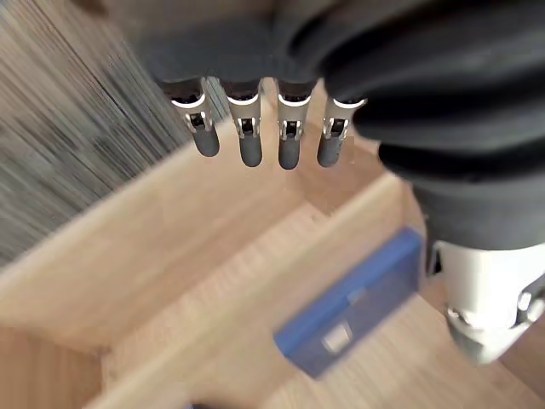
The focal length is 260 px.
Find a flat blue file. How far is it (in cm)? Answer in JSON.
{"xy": [349, 307], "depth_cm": 42.1}
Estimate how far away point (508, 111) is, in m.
0.039
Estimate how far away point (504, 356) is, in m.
0.454
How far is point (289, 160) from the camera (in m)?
0.166
